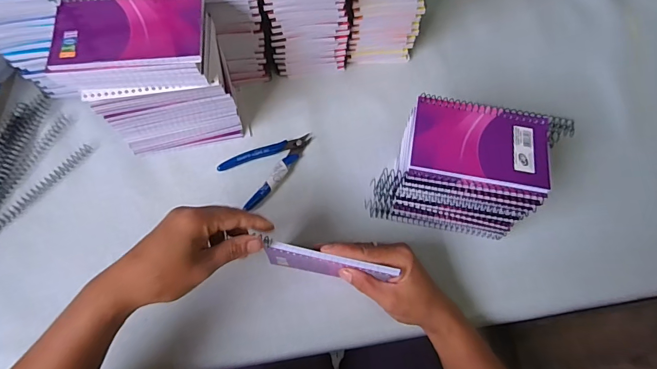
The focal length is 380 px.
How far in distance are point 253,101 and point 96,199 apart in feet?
0.738

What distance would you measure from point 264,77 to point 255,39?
7.2cm

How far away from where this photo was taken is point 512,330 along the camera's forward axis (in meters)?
0.979

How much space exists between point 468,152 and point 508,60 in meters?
0.275

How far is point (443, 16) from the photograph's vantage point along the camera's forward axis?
58.3cm

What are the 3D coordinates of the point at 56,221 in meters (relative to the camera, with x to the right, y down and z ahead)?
(-0.314, 0.043, 0.443)

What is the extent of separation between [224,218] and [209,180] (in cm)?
15.7

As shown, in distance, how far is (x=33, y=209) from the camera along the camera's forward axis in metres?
0.453

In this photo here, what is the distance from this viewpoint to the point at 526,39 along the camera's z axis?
1.862 ft

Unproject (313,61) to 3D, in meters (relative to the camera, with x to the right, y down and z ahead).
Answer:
(-0.021, -0.168, 0.525)

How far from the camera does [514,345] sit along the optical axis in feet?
3.197

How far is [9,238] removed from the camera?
43.2cm

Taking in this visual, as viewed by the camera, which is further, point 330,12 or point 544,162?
point 330,12

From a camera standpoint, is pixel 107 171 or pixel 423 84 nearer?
pixel 107 171

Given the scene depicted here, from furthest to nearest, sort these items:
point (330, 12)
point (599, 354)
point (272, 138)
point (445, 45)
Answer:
point (599, 354) → point (445, 45) → point (272, 138) → point (330, 12)

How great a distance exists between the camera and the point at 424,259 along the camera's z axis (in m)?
0.440

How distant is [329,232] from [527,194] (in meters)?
0.212

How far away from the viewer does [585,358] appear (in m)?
0.984

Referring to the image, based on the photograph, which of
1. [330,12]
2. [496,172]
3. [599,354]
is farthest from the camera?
[599,354]

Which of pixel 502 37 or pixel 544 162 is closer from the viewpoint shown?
pixel 544 162

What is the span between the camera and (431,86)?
529 mm

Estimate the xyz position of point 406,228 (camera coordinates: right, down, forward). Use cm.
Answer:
(9.1, 5.2, 44.9)

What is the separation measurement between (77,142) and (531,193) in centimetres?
51.9
